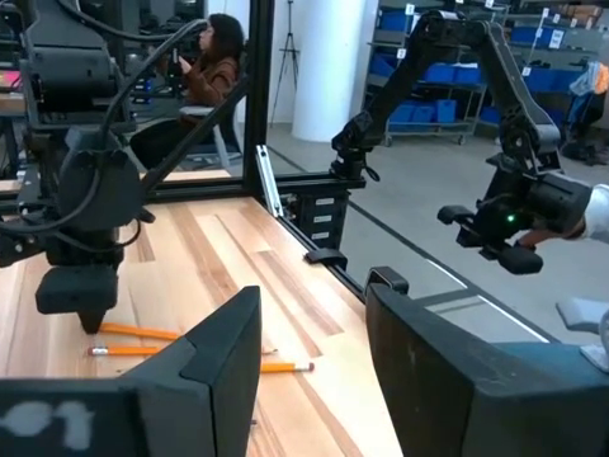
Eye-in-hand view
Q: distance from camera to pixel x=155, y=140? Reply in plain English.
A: Pixel x=155, y=140 has a depth from the camera of 2.22 meters.
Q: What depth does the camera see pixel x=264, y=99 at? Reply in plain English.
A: The z-distance from the camera to pixel x=264, y=99 is 0.77 meters.
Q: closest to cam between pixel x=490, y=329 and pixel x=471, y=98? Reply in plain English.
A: Comparing how far pixel x=490, y=329 and pixel x=471, y=98 are from the camera, the nearer is pixel x=490, y=329.
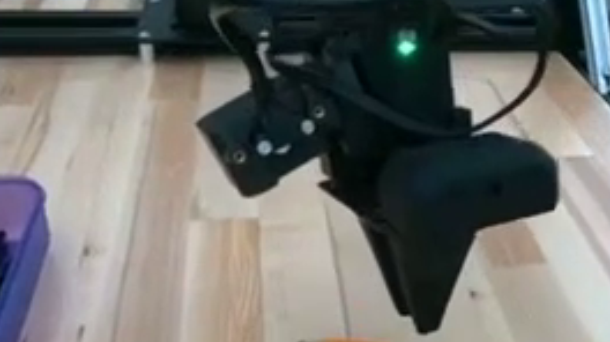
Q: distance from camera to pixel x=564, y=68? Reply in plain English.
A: Pixel x=564, y=68 has a depth from the camera of 0.74 meters.
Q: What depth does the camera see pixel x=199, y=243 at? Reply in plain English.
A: The z-distance from the camera to pixel x=199, y=243 is 0.48 meters.
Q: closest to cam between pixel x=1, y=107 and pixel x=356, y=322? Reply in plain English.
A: Comparing how far pixel x=1, y=107 and pixel x=356, y=322 are from the camera, the nearer is pixel x=356, y=322.
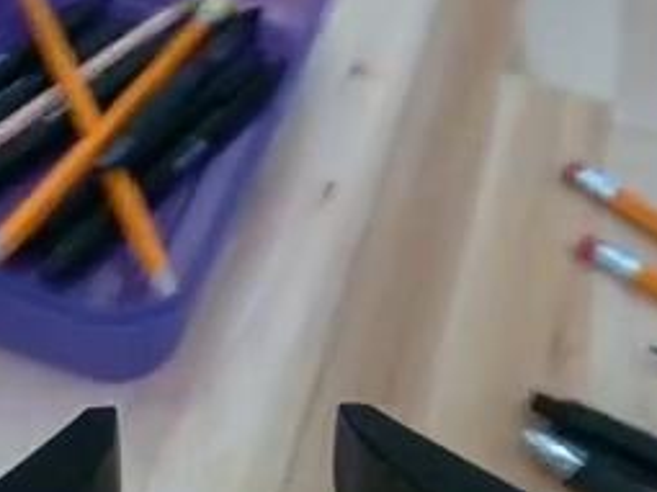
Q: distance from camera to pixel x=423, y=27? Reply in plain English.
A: Pixel x=423, y=27 has a depth from the camera of 0.39 meters.
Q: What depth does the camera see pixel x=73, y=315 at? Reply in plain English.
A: The z-distance from the camera to pixel x=73, y=315 is 0.21 meters.
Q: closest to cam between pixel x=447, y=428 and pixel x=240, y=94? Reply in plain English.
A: Comparing how far pixel x=447, y=428 and pixel x=240, y=94 are from the camera, the nearer is pixel x=447, y=428.
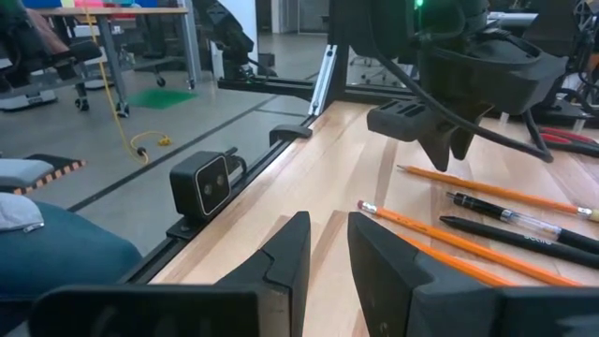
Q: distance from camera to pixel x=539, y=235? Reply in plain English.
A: Pixel x=539, y=235 has a depth from the camera of 0.26 meters.
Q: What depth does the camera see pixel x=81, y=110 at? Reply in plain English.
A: The z-distance from the camera to pixel x=81, y=110 is 3.23 meters.
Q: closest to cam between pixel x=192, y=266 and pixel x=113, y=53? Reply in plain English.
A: Comparing how far pixel x=192, y=266 and pixel x=113, y=53 are from the camera, the nearer is pixel x=192, y=266.
